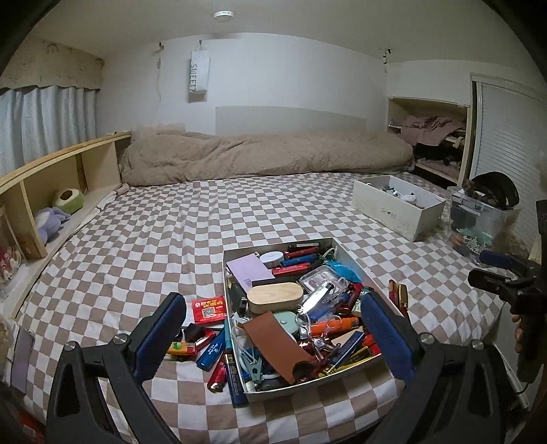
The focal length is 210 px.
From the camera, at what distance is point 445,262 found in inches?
18.20

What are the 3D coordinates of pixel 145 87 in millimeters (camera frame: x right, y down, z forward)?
(-831, -971, 941)

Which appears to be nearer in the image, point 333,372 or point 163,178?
point 333,372

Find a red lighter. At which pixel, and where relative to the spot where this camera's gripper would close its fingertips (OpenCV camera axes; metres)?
(217, 377), offset (-0.076, 0.168, 0.109)

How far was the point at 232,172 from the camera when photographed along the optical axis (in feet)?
3.548

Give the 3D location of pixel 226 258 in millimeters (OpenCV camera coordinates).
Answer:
(-98, 53, 453)

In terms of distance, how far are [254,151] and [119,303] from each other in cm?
102.8

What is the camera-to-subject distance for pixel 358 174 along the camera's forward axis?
1.198 meters

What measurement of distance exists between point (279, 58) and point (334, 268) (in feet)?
4.705

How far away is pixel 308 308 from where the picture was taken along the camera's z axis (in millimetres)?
322

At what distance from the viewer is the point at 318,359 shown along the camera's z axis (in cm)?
24.6

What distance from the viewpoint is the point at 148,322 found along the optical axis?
77 millimetres

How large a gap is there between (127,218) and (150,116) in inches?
34.23

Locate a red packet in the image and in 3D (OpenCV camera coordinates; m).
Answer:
[209, 309], at (-0.113, 0.136, 0.352)

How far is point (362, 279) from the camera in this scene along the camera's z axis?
1.301 feet

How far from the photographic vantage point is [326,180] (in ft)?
3.539

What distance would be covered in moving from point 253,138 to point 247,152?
5.63 inches

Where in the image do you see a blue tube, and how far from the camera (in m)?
(211, 352), 0.277 m

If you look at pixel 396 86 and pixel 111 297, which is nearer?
pixel 111 297

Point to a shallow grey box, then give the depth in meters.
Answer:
[343, 253], 0.463 meters

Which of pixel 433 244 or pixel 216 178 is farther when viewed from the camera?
pixel 216 178

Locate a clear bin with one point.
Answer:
(479, 212)
